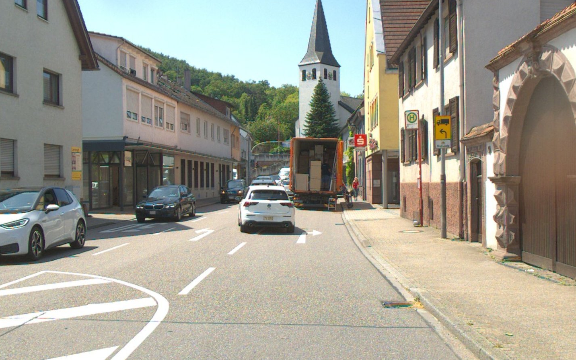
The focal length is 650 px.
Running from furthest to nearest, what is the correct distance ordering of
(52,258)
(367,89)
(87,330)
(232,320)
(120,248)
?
(367,89) → (120,248) → (52,258) → (232,320) → (87,330)

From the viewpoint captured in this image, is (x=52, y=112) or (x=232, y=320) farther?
(x=52, y=112)

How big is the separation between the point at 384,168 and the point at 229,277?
25.7m

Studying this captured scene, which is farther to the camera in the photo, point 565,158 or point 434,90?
point 434,90

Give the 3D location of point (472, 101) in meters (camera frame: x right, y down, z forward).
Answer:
(4.76, -1.94, 16.77)

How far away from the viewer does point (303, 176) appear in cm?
3693

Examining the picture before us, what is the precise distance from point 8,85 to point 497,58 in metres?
17.8

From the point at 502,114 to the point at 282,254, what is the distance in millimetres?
5674

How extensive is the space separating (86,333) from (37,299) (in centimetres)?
238

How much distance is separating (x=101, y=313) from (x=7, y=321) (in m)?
1.02

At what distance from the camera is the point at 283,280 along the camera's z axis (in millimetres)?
10456

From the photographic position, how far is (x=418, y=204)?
2377 centimetres

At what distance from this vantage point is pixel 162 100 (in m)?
41.2

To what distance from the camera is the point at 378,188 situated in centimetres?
4139

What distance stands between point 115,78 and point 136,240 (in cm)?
1809

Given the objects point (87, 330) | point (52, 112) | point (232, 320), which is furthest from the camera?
point (52, 112)

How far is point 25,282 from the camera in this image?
33.3 feet

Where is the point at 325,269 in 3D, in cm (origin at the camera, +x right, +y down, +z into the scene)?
(69, 158, 1207)

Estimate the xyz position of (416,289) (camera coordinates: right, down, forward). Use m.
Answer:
(1.85, 1.50, 9.38)

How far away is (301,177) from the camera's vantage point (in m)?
36.9

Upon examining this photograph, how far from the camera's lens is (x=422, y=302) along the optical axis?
868cm

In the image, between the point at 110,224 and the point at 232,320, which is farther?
the point at 110,224

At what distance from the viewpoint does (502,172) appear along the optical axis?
13959 mm
